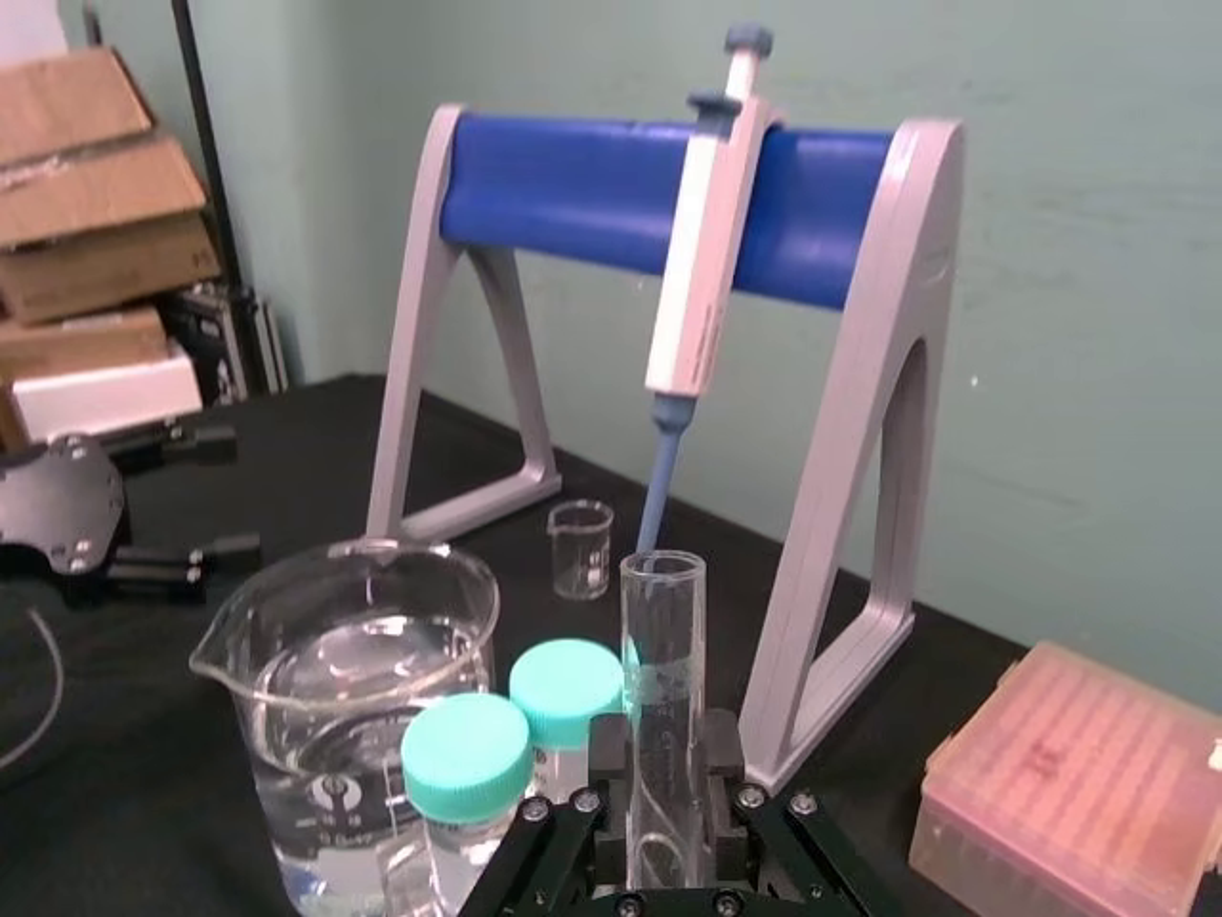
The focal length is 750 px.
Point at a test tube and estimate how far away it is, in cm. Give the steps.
Position in the image: (669, 778)
Edges: (628, 719), (700, 719)
Size in the image = 700 − 628 = 72 px
Actual size ≈ 1.5 cm
Distance from the camera = focal length × actual size / size in the image = 750 × 1.5 / 72 = 15.6 cm
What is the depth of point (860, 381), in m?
0.287
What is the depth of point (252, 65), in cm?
138.8
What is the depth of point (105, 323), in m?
1.534
